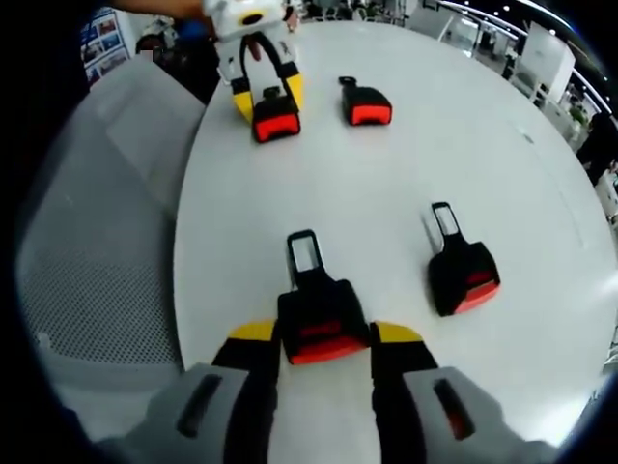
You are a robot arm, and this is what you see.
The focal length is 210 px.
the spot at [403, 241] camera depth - 15 cm
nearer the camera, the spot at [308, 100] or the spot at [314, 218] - the spot at [314, 218]
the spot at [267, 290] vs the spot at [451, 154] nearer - the spot at [267, 290]
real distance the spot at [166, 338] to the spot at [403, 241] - 22 cm
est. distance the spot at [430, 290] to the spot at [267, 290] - 12 cm
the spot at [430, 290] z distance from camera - 13 cm
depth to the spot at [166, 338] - 12 cm
